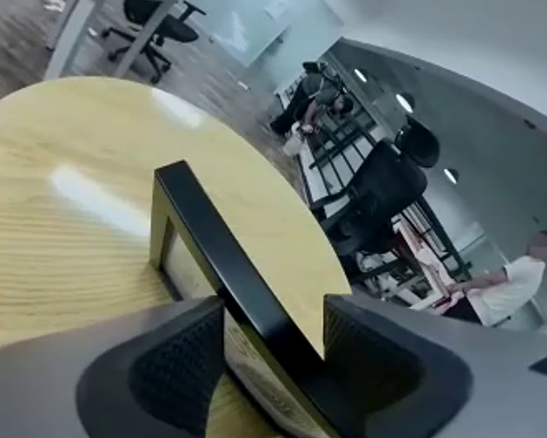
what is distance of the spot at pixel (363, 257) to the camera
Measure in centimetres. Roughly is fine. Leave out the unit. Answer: 140
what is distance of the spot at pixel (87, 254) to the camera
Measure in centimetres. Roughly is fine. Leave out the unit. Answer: 18
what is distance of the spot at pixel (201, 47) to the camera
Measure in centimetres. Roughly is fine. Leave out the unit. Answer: 339
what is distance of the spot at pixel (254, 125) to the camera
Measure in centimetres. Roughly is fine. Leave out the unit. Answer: 302
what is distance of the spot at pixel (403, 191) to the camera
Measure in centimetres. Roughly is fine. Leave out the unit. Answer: 106
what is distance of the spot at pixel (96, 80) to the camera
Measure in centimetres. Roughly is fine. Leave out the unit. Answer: 28
